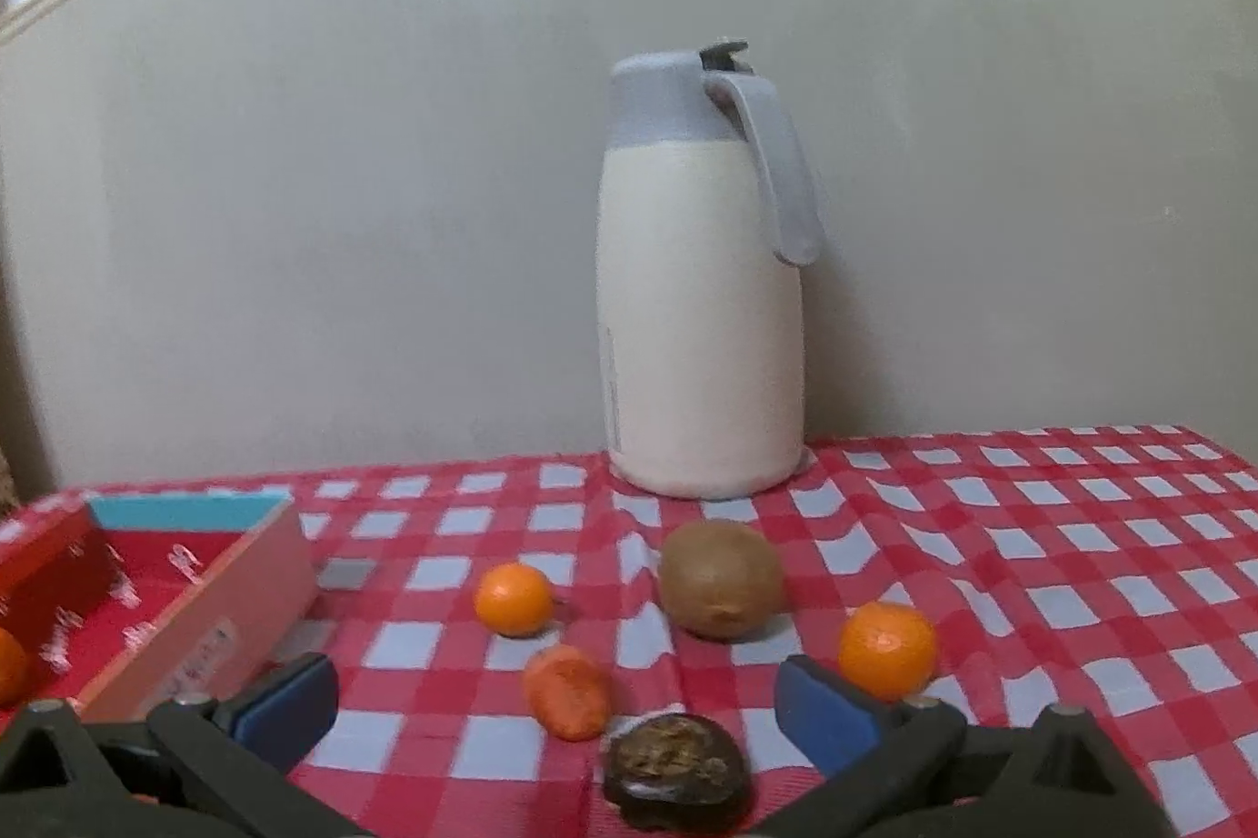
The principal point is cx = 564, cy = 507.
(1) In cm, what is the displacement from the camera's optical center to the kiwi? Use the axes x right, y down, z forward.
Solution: (6.3, 3.1, 25.4)
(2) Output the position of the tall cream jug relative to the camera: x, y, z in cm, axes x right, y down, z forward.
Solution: (7.4, -10.9, 34.2)
